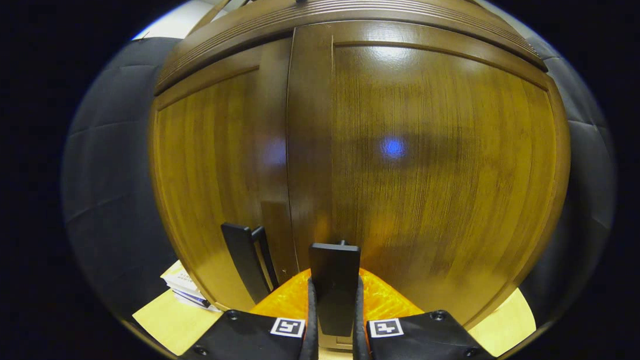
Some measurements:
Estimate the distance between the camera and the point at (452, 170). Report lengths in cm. 9.7 cm
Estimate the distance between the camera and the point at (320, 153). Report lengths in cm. 11.8 cm
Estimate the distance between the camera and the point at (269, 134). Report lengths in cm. 12.5 cm
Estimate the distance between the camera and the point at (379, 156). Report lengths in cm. 10.8 cm
